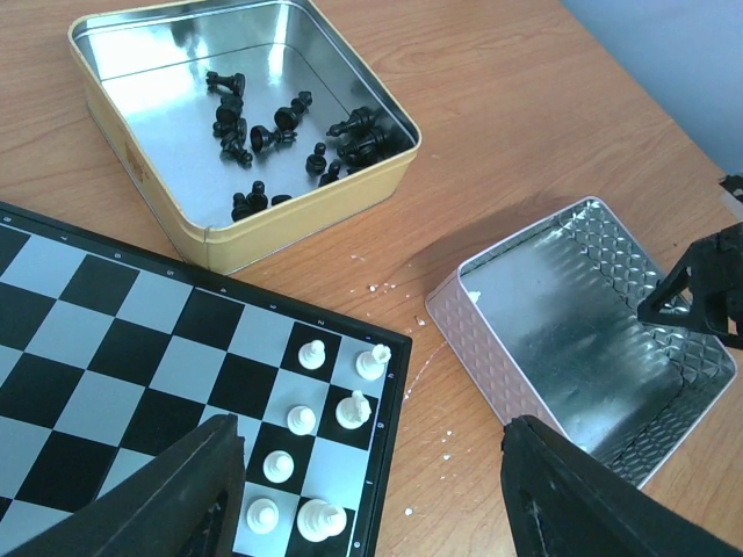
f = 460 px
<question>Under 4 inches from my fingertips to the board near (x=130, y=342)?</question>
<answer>no</answer>
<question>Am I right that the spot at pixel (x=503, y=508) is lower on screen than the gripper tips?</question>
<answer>yes</answer>
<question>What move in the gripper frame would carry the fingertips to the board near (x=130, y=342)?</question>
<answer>left 5.3 inches, down 2.5 inches and forward 5.5 inches</answer>
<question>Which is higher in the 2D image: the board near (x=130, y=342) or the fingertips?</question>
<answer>the board near (x=130, y=342)</answer>
